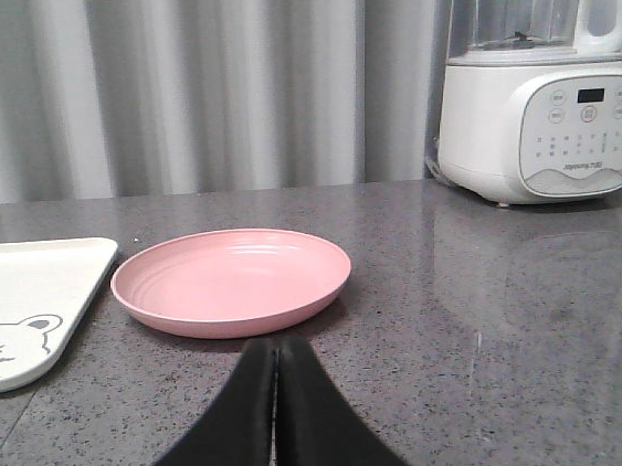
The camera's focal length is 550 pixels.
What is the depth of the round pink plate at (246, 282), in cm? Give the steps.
Physical size ≈ 18.2 cm
Edges: (113, 291), (348, 276)
Apparent size = sqrt((348 - 113)^2 + (291 - 276)^2) = 235 px
Distance from the camera = focal length * physical size / apparent size = 550 * 18.2 / 235 = 42.6 cm
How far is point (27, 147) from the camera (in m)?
0.806
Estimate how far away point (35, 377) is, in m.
0.350
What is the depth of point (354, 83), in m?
0.783
